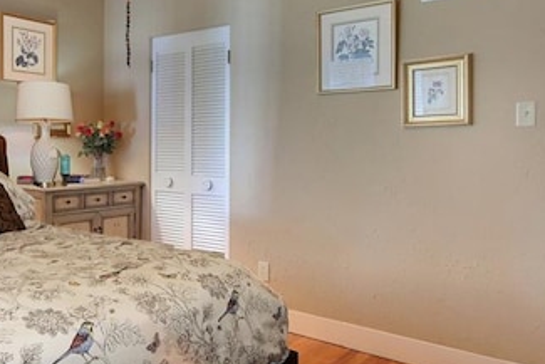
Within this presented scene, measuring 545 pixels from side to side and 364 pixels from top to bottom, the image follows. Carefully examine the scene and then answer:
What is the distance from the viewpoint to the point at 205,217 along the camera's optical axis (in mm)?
3750

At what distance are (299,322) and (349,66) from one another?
165cm

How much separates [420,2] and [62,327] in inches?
95.3

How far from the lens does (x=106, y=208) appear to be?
374 centimetres

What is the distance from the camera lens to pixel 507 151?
8.41 ft

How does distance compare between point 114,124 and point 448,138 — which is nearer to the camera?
point 448,138

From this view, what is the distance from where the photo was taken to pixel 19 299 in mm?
1340

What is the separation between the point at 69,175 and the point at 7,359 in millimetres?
2956

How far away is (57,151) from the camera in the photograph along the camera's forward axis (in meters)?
3.69

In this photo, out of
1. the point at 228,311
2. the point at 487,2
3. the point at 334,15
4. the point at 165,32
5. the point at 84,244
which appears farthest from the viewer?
the point at 165,32

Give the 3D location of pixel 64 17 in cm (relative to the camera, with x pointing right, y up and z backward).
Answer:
(-160, 126, -394)

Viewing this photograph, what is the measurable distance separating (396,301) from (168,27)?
255cm

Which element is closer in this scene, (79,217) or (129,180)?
(79,217)

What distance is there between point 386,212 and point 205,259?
139cm

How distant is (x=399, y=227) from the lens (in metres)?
2.89

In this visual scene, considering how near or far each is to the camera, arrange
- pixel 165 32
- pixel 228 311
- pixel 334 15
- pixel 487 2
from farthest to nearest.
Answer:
pixel 165 32 → pixel 334 15 → pixel 487 2 → pixel 228 311

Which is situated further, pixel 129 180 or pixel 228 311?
pixel 129 180

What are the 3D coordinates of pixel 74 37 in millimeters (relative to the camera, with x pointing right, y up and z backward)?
(-1553, 1131, -4019)

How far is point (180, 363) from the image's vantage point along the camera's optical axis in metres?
1.49

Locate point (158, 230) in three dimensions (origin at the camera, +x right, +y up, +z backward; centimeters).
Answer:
(-89, -38, -402)

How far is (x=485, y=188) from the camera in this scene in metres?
2.63

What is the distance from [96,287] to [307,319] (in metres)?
2.03

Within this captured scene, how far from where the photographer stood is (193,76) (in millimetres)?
3740
